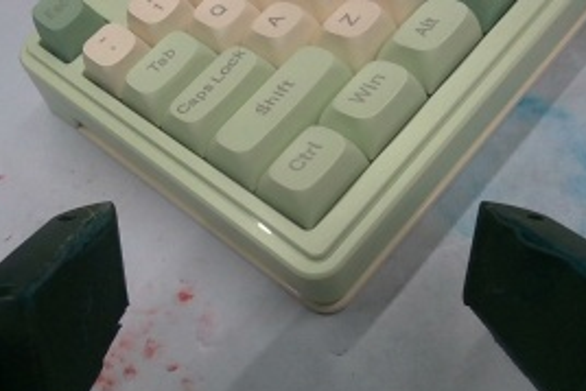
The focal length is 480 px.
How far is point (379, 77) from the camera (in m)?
0.115
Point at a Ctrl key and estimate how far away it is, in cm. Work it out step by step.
Location: (311, 175)
Opposite edges: (280, 211), (342, 137)
Size in pixels = sqrt((342 - 280)^2 + (211 - 137)^2) = 97 px
Physical size: about 2.2 cm
Depth = focal length * physical size / size in pixels = 480 * 2.2 / 97 = 10.9 cm
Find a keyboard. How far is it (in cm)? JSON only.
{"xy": [298, 114], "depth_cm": 11.8}
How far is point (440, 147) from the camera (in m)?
0.113
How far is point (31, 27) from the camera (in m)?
0.222
